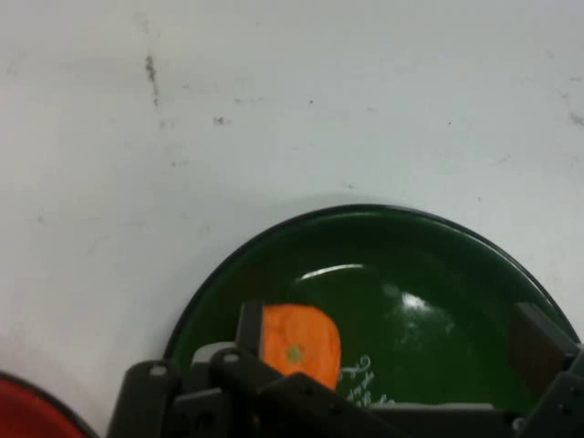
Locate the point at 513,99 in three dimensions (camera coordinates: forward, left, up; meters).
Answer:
(0.383, -0.152, 0.082)

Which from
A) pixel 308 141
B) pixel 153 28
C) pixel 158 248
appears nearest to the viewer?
pixel 158 248

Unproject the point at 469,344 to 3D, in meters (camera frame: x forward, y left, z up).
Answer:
(0.314, -0.100, -0.071)

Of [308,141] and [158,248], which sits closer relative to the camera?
[158,248]

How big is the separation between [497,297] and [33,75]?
0.33 metres

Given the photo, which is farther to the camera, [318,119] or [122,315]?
[318,119]

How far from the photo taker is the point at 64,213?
34.5 cm

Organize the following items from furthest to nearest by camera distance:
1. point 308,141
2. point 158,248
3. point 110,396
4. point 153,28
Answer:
point 153,28
point 308,141
point 158,248
point 110,396

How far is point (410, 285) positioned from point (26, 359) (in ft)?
0.73

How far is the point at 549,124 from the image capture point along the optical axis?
1.235 ft

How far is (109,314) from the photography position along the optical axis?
1.059 feet

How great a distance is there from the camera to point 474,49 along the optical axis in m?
0.40

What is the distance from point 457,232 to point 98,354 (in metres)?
0.21

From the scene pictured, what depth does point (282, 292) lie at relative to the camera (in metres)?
0.32

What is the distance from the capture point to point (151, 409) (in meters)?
0.10

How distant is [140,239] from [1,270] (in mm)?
81

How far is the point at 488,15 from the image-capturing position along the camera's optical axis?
0.41 meters

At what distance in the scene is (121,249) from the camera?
337 mm

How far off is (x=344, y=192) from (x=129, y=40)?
0.19 meters

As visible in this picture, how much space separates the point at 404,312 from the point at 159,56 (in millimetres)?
241

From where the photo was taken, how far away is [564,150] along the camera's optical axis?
0.37 m

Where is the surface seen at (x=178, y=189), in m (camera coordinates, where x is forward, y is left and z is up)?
(0.353, 0.073, 0.019)

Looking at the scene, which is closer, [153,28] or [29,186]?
[29,186]
